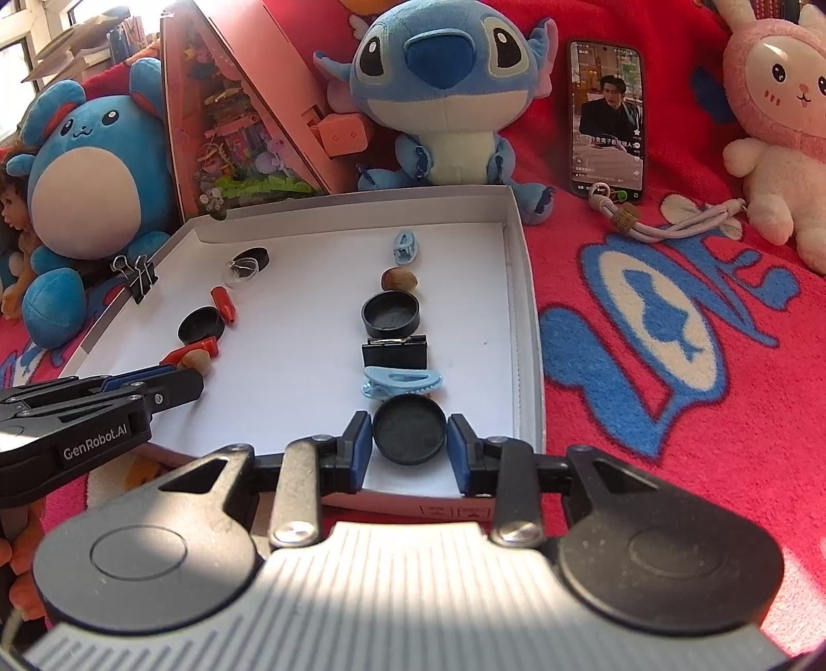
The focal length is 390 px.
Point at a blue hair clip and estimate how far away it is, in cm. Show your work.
Location: (385, 383)
Edges: (364, 382), (439, 387)
Size in the image = sqrt((439 - 364)**2 + (387 - 382)**2) = 75 px
True size ~ 3.7 cm
Distance = focal length * true size / size in the image = 390 * 3.7 / 75 = 19.2 cm
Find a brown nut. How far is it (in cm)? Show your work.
Location: (397, 278)
Edges: (381, 278), (417, 280)
Size in the image = sqrt((417 - 381)**2 + (280 - 278)**2) = 36 px
True size ~ 2.2 cm
Distance = focal length * true size / size in the image = 390 * 2.2 / 36 = 23.8 cm
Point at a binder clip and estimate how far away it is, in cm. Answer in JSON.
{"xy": [139, 275], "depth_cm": 25.9}
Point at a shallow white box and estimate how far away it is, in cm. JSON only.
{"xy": [285, 378], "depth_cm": 20.9}
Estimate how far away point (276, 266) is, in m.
0.289
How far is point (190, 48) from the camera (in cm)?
21.2
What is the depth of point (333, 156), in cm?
30.8
